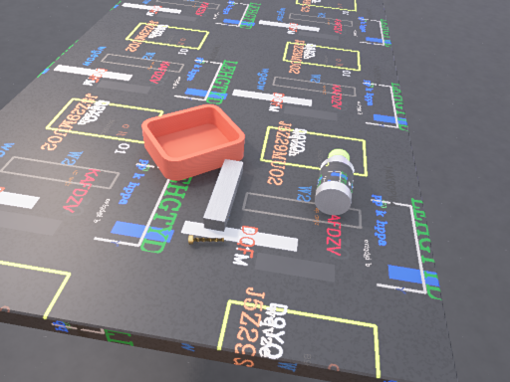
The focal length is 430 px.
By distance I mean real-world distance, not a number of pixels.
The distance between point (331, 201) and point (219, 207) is 6 in.
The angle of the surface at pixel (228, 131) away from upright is 3°.
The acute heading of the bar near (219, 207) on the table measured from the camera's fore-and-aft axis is 6°.
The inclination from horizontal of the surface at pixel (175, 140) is 0°.
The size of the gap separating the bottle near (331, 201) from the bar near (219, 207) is 4 in.
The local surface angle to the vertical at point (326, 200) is 0°.
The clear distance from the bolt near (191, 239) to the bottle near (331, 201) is 5 in.
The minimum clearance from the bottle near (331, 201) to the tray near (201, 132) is 5 in.
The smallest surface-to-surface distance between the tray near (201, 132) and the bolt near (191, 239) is 4 in.
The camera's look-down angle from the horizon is 43°.
